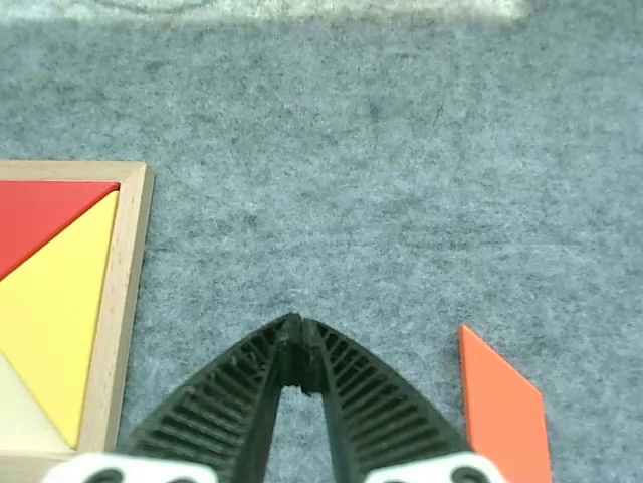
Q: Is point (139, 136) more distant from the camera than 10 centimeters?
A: Yes.
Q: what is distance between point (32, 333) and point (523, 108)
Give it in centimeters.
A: 21.3
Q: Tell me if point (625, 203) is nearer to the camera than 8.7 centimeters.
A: No.
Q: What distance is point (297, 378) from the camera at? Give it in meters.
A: 0.117
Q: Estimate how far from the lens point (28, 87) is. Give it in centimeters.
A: 20.3
